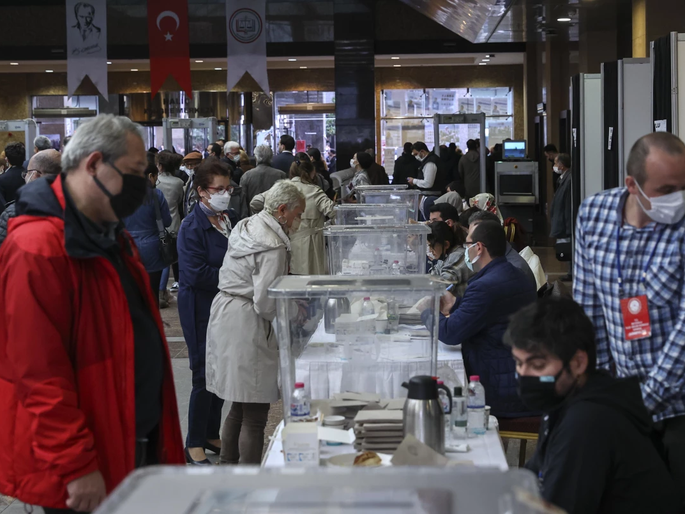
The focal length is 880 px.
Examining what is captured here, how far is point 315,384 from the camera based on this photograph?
11.0 feet

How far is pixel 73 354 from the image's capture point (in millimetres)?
2246

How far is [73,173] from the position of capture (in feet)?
7.53

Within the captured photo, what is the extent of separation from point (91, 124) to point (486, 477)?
4.70 ft

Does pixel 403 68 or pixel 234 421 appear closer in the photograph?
pixel 234 421

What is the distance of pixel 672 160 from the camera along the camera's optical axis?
9.11 feet

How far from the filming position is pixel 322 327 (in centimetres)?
353

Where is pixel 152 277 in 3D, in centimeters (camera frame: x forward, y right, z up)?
(766, -165, -18)

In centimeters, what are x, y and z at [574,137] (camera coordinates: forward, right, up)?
(982, 260, 133)

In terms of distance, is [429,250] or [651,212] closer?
[651,212]

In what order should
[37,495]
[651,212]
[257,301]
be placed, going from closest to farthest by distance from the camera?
[37,495] → [651,212] → [257,301]

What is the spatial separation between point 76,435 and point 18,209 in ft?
2.00

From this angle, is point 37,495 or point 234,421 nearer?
point 37,495

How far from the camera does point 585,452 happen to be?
7.34 feet

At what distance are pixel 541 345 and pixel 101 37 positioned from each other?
41.1 feet

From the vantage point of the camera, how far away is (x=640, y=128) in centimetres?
780

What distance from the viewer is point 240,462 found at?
4.48 metres

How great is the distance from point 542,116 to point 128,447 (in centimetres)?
1584

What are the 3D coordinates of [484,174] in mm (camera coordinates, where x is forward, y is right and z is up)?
(13936, 2245, 1305)

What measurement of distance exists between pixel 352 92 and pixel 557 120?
376 cm

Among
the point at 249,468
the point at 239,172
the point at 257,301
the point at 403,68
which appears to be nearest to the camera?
the point at 249,468

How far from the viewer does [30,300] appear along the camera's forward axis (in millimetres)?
2121

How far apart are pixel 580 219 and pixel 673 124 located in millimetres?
3447
